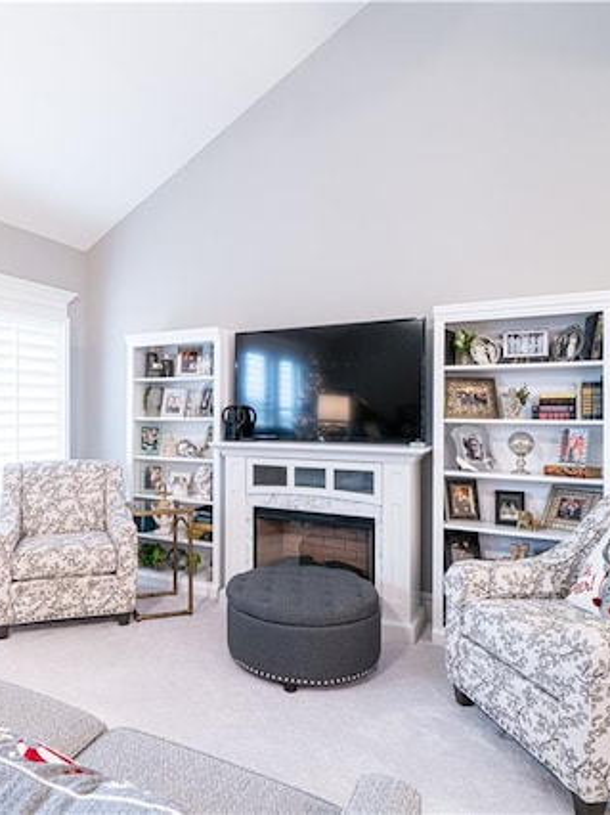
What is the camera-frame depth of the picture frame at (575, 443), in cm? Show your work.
Edge pixels: (575, 427), (575, 464)
True size parallel to the image plane ≈ 20.4 cm
Size in the image = 464 - 427 = 37 px
Focal length ≈ 560 px
Depth = focal length × true size / size in the image = 560 × 20.4 / 37 = 308.8 cm
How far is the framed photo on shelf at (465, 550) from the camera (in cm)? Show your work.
Edge pixels: (450, 530), (450, 566)
True size parallel to the image plane ≈ 21.1 cm
Size in the image = 566 - 530 = 36 px
Depth = focal length × true size / size in the image = 560 × 21.1 / 36 = 328.2 cm
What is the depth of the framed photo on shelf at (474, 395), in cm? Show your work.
Edge pixels: (444, 397), (497, 397)
True size parallel to the image plane ≈ 31.1 cm
Size in the image = 497 - 444 = 53 px
Depth = focal length × true size / size in the image = 560 × 31.1 / 53 = 328.6 cm
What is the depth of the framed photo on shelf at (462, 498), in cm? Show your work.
Edge pixels: (463, 479), (463, 520)
True size parallel to the image plane ≈ 23.9 cm
Size in the image = 520 - 479 = 41 px
Depth = focal length × true size / size in the image = 560 × 23.9 / 41 = 326.4 cm
